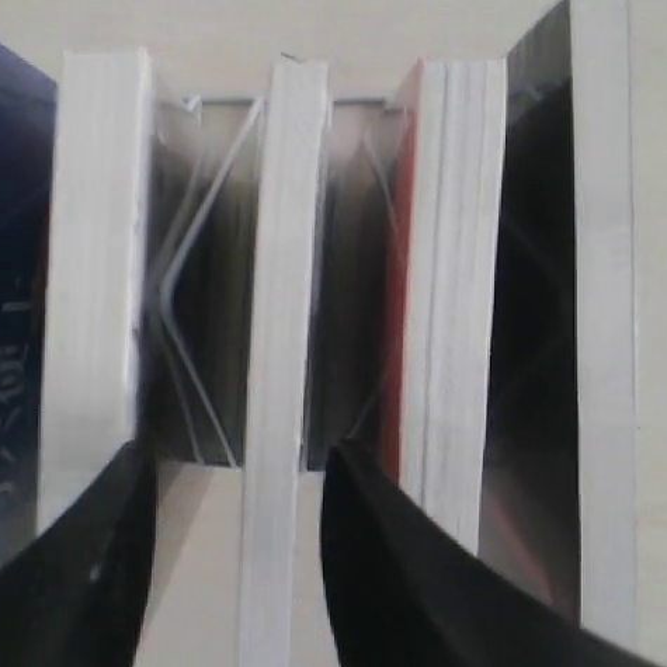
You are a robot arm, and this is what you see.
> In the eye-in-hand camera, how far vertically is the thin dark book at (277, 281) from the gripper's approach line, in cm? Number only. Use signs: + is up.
3
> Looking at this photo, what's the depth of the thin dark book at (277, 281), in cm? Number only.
14
